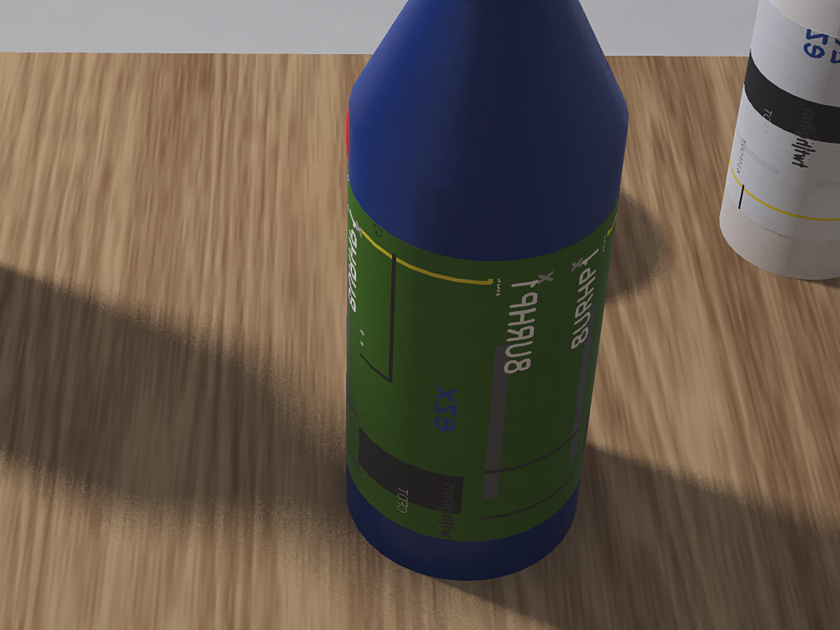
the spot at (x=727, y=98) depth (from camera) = 605 millimetres.
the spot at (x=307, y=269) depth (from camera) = 535 millimetres.
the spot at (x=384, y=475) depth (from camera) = 436 millimetres.
